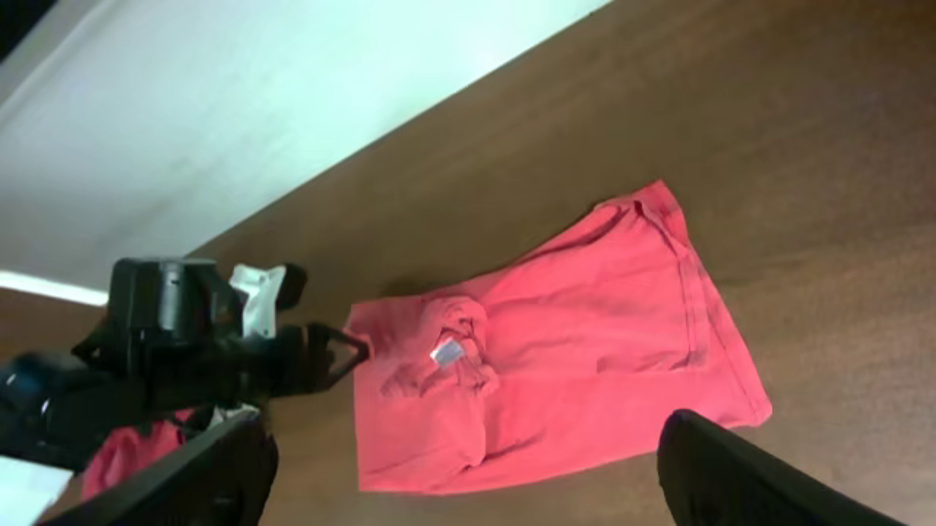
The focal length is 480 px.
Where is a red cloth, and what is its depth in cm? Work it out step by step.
Location: (593, 329)
Edges: (356, 436), (720, 298)
Apparent size = sqrt((720 - 356)^2 + (436 - 298)^2) = 389 px
Physical size: about 46.0 cm
Depth = focal length * physical size / apparent size = 480 * 46.0 / 389 = 56.8 cm
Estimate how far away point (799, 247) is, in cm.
45.0
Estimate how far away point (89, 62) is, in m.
0.577
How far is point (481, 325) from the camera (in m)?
0.573
